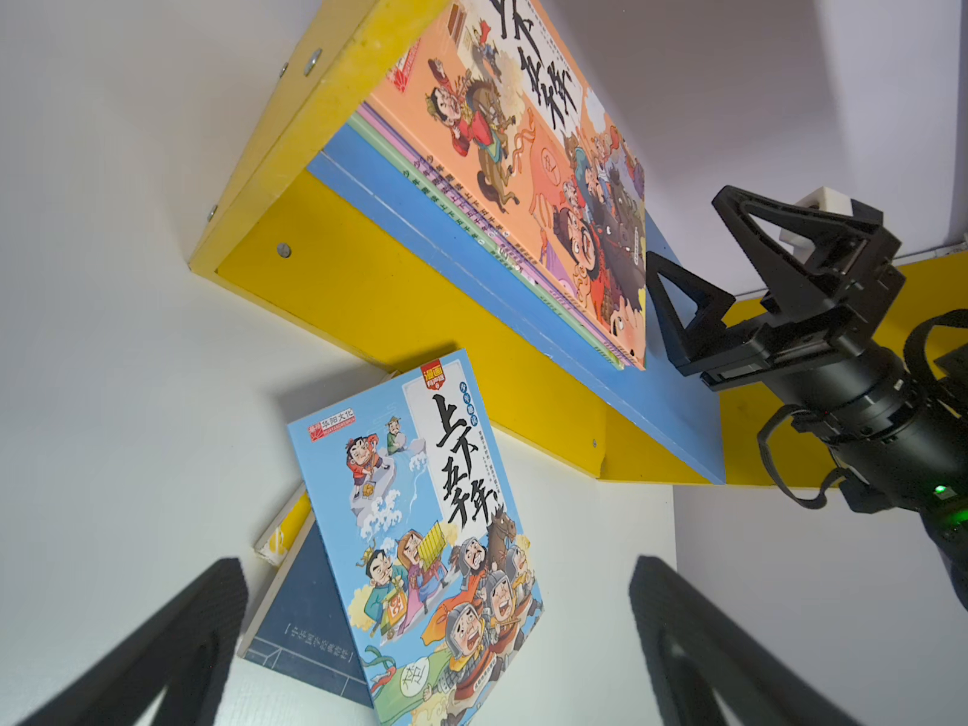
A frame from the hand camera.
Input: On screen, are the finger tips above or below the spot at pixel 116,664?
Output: In the picture, the finger tips are above the spot at pixel 116,664.
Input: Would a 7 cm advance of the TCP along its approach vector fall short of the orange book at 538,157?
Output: yep
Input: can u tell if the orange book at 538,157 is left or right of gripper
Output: I'd say right.
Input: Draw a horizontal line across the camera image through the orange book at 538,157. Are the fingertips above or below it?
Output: In the camera image, the fingertips are below the orange book at 538,157.
